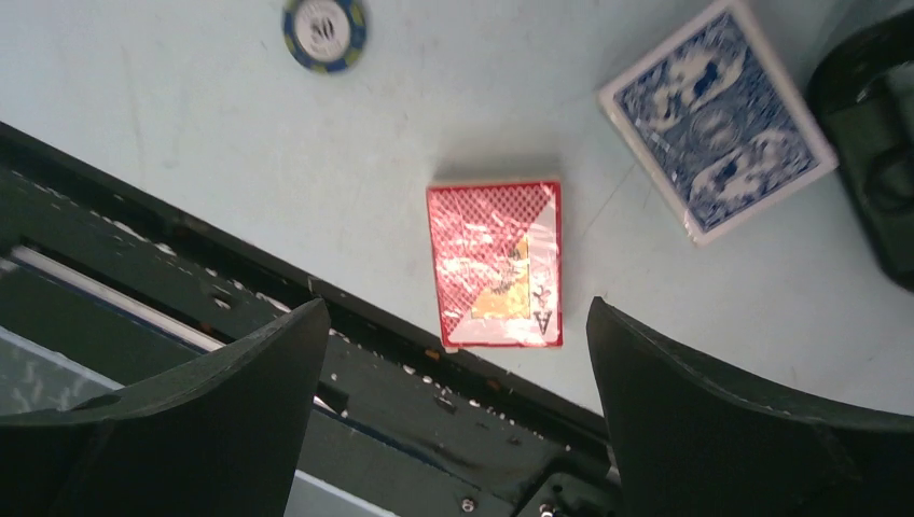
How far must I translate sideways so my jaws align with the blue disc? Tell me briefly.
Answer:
The TCP must translate sideways to align with the blue disc, by 6.3 centimetres left.
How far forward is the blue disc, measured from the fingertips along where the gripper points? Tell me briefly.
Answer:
The approach depth from the fingertips to the blue disc is about 14.4 centimetres.
